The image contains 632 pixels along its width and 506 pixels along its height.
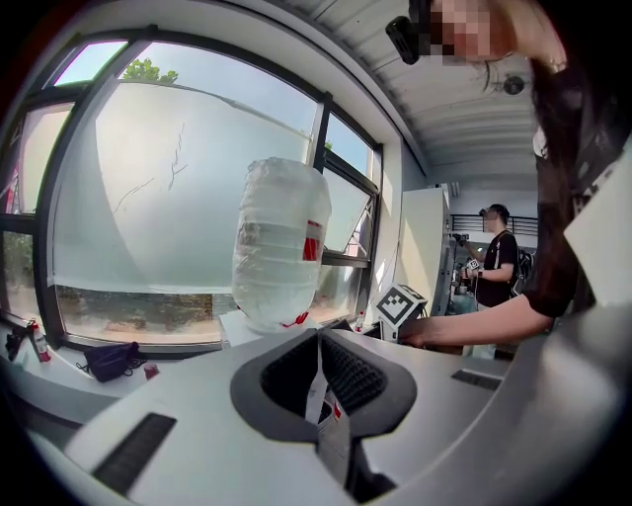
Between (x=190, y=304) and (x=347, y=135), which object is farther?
(x=347, y=135)

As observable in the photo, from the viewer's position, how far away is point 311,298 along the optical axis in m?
0.428

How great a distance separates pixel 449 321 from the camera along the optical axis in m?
0.216

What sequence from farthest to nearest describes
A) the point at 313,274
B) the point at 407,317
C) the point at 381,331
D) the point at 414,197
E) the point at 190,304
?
the point at 414,197
the point at 190,304
the point at 313,274
the point at 381,331
the point at 407,317

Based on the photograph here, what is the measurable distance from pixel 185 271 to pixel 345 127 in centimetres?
190.2

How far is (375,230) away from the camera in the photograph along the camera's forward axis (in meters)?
1.603

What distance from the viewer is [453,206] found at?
13.020 feet

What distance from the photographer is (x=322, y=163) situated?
105.0 cm

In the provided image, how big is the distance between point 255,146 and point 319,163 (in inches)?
18.72

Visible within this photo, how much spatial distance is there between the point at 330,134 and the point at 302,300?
59.57 inches

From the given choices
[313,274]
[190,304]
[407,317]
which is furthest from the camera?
[190,304]

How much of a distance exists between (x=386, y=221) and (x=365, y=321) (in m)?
1.144

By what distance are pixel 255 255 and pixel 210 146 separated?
86.0 centimetres

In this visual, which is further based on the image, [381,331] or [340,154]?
[340,154]

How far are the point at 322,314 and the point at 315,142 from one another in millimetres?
1514

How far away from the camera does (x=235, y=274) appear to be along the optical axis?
0.356 meters

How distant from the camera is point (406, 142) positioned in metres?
1.526

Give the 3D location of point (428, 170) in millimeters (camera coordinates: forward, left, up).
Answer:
(1956, -1831, 1404)

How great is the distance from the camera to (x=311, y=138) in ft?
3.394

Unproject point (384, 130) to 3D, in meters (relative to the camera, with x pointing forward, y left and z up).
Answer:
(1.362, -0.779, 1.447)

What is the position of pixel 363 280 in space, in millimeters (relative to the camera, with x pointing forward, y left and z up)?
(1653, -526, -290)

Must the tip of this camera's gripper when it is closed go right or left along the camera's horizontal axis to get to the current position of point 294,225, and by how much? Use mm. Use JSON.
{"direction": "left", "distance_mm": 62}

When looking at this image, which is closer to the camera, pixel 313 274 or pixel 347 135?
pixel 313 274

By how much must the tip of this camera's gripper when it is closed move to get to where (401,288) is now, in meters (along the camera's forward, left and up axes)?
(0.142, -0.146, -0.008)

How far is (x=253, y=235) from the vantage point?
33.3 centimetres

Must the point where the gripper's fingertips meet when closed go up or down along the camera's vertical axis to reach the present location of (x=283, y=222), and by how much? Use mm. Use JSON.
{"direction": "up", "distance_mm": 127}

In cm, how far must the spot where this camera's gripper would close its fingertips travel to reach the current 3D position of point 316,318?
134.8
